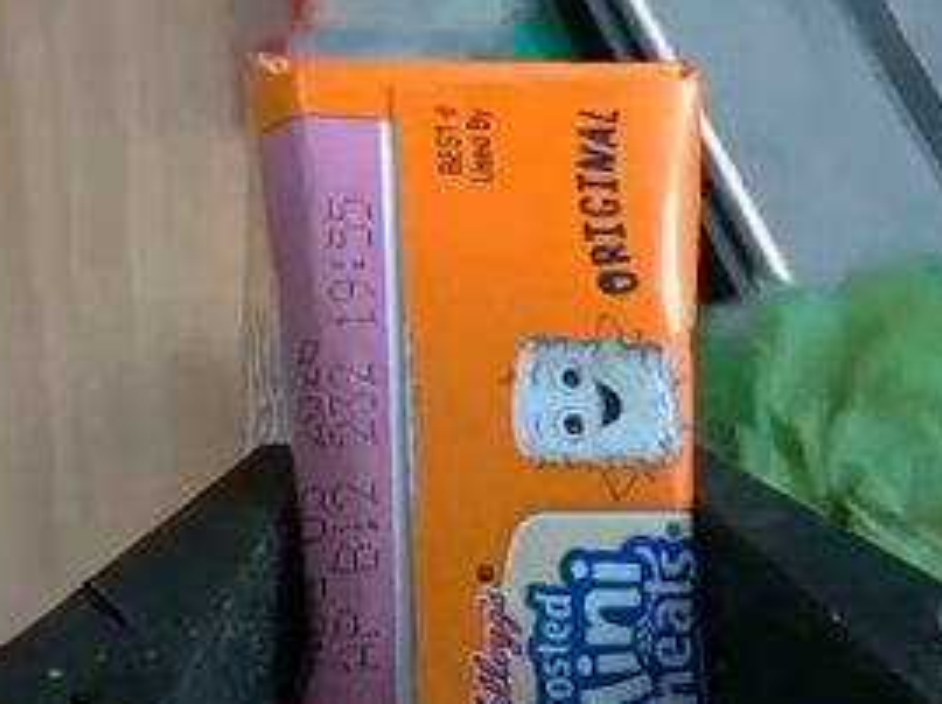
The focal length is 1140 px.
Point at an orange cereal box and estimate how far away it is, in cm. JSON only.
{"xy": [478, 183], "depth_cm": 9.4}
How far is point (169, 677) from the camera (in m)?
0.064
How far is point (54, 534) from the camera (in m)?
0.199
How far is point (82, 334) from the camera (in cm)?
21.0
